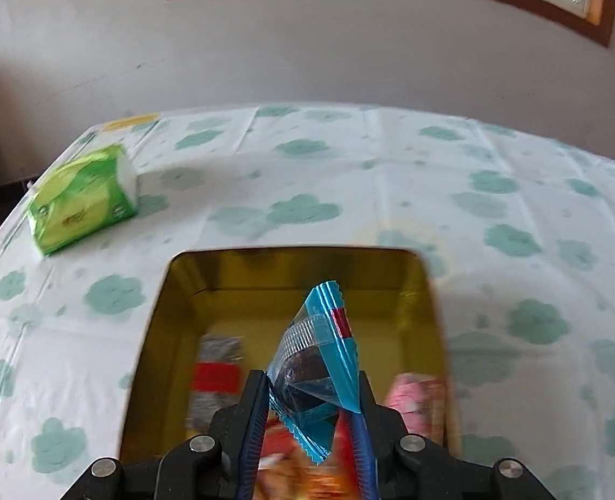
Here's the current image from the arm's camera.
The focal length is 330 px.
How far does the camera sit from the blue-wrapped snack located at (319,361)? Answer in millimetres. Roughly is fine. 103 mm
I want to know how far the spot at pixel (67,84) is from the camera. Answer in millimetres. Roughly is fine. 1074 mm
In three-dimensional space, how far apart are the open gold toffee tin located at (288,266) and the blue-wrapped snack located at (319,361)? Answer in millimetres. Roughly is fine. 131 mm
